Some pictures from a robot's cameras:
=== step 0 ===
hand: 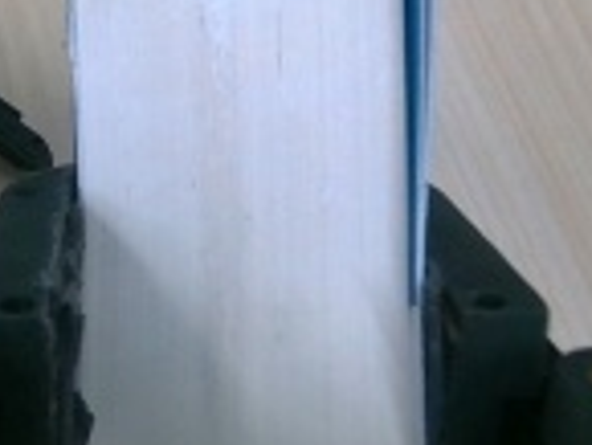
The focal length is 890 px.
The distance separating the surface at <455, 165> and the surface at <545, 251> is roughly 4 centimeters.
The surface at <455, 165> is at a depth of 35 centimeters.
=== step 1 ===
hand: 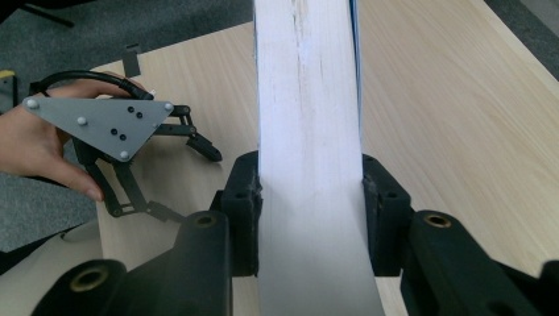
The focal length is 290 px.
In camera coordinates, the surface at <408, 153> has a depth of 34 centimeters.
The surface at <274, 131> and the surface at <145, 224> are 29 centimeters apart.
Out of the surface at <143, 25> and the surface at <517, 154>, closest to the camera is the surface at <517, 154>.
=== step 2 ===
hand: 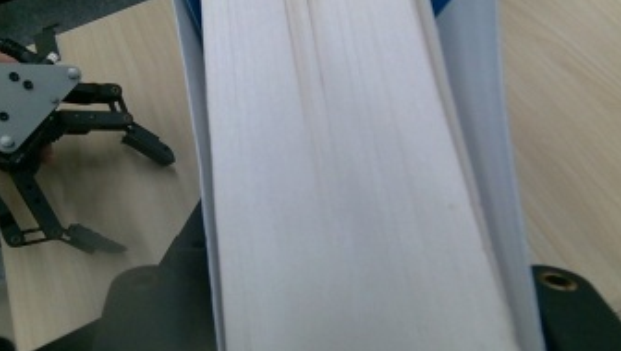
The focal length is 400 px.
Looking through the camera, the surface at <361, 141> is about 7 centimeters away.
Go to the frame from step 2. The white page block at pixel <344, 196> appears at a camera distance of 7 centimeters.
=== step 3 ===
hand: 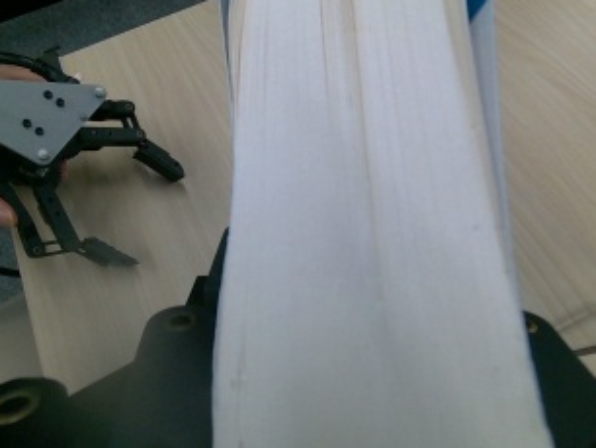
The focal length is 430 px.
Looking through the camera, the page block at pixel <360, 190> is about 7 centimeters away.
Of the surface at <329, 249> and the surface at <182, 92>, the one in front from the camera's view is the surface at <329, 249>.
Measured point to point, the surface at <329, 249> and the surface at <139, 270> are 30 centimeters apart.
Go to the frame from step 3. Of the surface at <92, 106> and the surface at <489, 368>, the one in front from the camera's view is the surface at <489, 368>.
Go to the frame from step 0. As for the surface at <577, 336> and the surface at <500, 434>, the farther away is the surface at <577, 336>.
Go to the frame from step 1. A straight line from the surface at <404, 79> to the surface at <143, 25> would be 136 centimeters long.
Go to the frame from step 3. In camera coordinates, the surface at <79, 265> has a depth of 34 centimeters.
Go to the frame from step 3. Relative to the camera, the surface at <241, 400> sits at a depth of 6 centimeters.
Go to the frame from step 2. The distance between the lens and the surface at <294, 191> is 7 centimeters.
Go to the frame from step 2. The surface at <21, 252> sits 30 centimeters from the camera.
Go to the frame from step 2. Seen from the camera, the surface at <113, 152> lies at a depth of 34 centimeters.
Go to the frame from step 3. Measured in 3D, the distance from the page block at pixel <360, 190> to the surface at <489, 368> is 3 centimeters.
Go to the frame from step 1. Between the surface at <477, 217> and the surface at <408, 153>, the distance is 10 centimeters.
